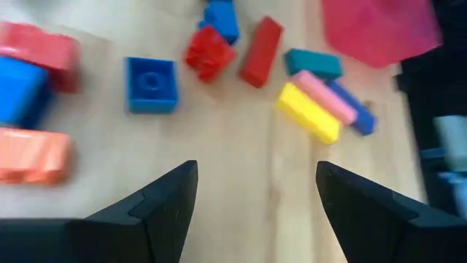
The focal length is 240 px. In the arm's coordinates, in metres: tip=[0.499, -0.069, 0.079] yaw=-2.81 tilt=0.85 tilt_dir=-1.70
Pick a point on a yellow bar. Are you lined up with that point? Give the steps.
Yellow bar: at (308, 112)
Going straight down, the gripper lands at: (202, 195)
Error right in the picture: about 0.096 m
Error up in the picture: about 0.081 m
Picture right, in the arm's axes = (cos(yaw), sin(yaw)) = (cos(-2.81), sin(-2.81)) = (-0.946, -0.326)
Picture up, in the arm's axes = (-sin(yaw), cos(yaw)) = (0.326, -0.946)
Move = error right * picture right + error up * picture up = 0.096 * (-0.946, -0.326) + 0.081 * (0.326, -0.946) = (-0.064, -0.108) m
New position = tip + move = (0.499, -0.069) + (-0.064, -0.108) = (0.435, -0.177) m
Length of the move = sqrt((-0.064)^2 + (-0.108)^2) = 0.126 m
Lined up (within 0.02 m)? 0.126 >= 0.02, so no
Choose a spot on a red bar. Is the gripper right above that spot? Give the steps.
Red bar: at (260, 50)
Going straight down, the gripper lands at: (202, 195)
Error right in the picture: about 0.042 m
Error up in the picture: about 0.131 m
Picture right, in the arm's axes = (cos(yaw), sin(yaw)) = (cos(-2.81), sin(-2.81)) = (-0.946, -0.326)
Picture up, in the arm's axes = (-sin(yaw), cos(yaw)) = (0.326, -0.946)
Move = error right * picture right + error up * picture up = 0.042 * (-0.946, -0.326) + 0.131 * (0.326, -0.946) = (0.003, -0.138) m
New position = tip + move = (0.499, -0.069) + (0.003, -0.138) = (0.502, -0.207) m
Length of the move = sqrt(0.003^2 + (-0.138)^2) = 0.138 m
Lined up (within 0.02 m)? 0.138 >= 0.02, so no
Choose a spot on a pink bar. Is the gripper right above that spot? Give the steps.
Pink bar: at (332, 96)
Going straight down, the gripper lands at: (202, 195)
Error right in the picture: about 0.120 m
Error up in the picture: about 0.098 m
Picture right, in the arm's axes = (cos(yaw), sin(yaw)) = (cos(-2.81), sin(-2.81)) = (-0.946, -0.326)
Picture up, in the arm's axes = (-sin(yaw), cos(yaw)) = (0.326, -0.946)
Move = error right * picture right + error up * picture up = 0.120 * (-0.946, -0.326) + 0.098 * (0.326, -0.946) = (-0.082, -0.132) m
New position = tip + move = (0.499, -0.069) + (-0.082, -0.132) = (0.417, -0.201) m
Length of the move = sqrt((-0.082)^2 + (-0.132)^2) = 0.155 m
Lined up (within 0.02 m)? 0.155 >= 0.02, so no
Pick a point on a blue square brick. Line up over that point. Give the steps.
Blue square brick: at (152, 83)
Going straight down, the gripper lands at: (202, 195)
Error right in the picture: about -0.047 m
Error up in the picture: about 0.068 m
Picture right, in the arm's axes = (cos(yaw), sin(yaw)) = (cos(-2.81), sin(-2.81)) = (-0.946, -0.326)
Picture up, in the arm's axes = (-sin(yaw), cos(yaw)) = (0.326, -0.946)
Move = error right * picture right + error up * picture up = -0.047 * (-0.946, -0.326) + 0.068 * (0.326, -0.946) = (0.067, -0.049) m
New position = tip + move = (0.499, -0.069) + (0.067, -0.049) = (0.566, -0.118) m
Length of the move = sqrt(0.067^2 + (-0.049)^2) = 0.083 m
Lined up already (within 0.02 m)? 0.083 >= 0.02, so no
